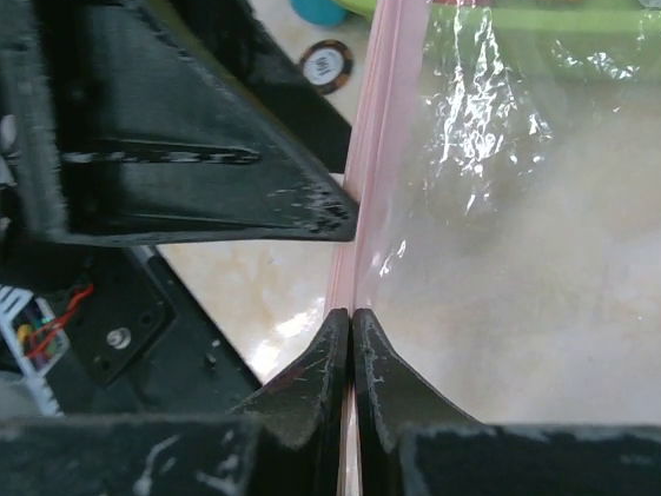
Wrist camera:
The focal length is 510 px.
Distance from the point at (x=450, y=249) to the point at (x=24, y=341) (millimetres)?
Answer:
311mm.
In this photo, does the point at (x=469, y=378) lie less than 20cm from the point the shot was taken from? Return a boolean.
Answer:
False
